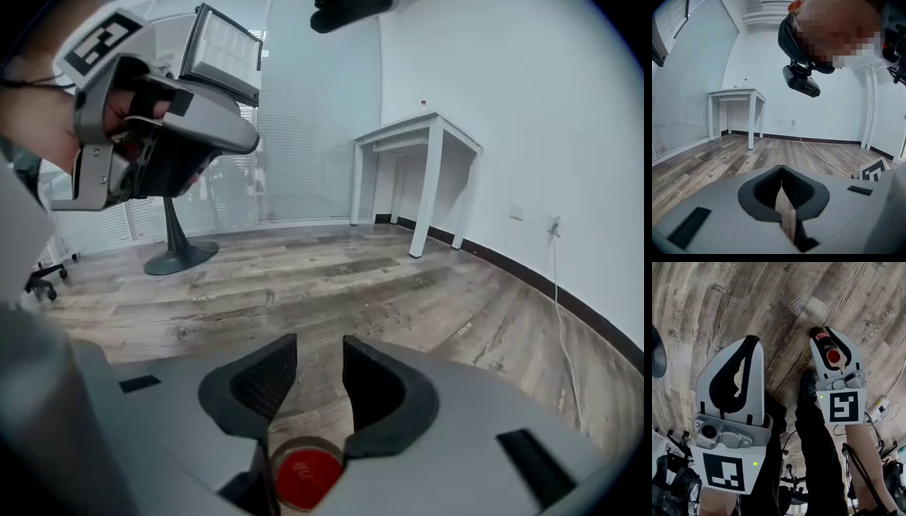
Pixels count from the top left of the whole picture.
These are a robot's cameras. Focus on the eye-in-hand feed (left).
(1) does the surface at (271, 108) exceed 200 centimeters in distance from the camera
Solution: Nope.
